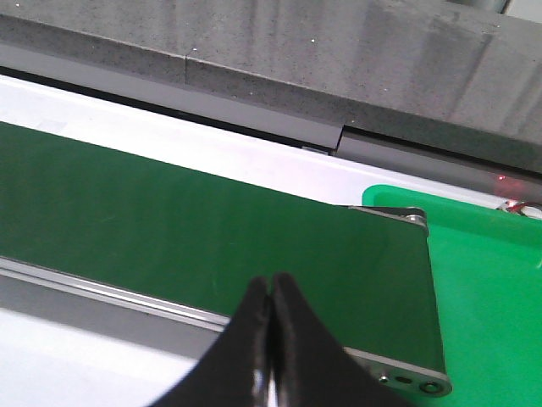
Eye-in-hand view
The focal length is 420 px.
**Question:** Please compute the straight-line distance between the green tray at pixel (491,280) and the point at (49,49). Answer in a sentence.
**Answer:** Taking depth into account, the green tray at pixel (491,280) and the point at (49,49) are 60.8 cm apart.

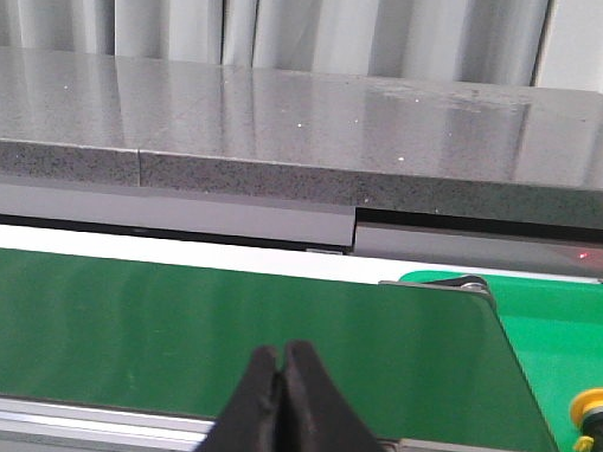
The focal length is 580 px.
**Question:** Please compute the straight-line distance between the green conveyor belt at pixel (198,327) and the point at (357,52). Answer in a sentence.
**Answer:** Taking depth into account, the green conveyor belt at pixel (198,327) and the point at (357,52) are 83.3 cm apart.

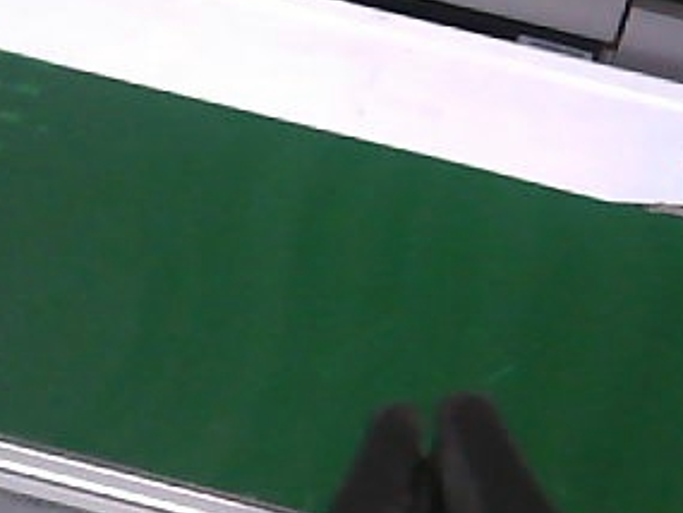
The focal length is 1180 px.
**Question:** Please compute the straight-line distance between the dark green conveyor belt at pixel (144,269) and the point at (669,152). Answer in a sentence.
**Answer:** Taking depth into account, the dark green conveyor belt at pixel (144,269) and the point at (669,152) are 27.6 cm apart.

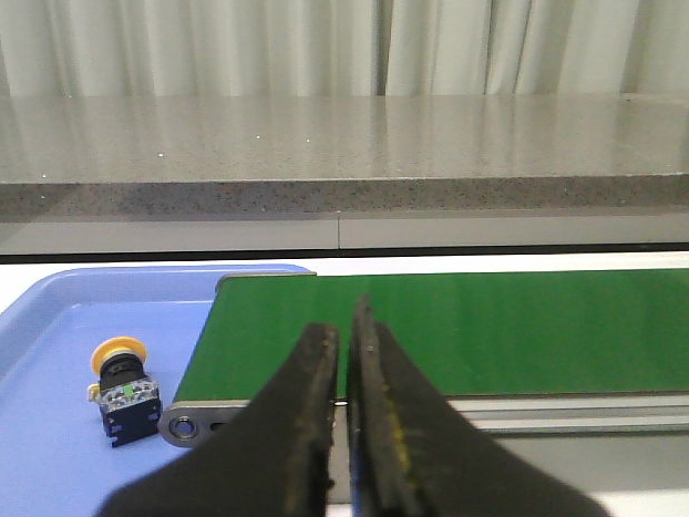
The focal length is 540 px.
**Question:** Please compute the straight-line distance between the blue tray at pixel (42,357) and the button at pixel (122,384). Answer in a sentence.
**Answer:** Taking depth into account, the blue tray at pixel (42,357) and the button at pixel (122,384) are 12.6 cm apart.

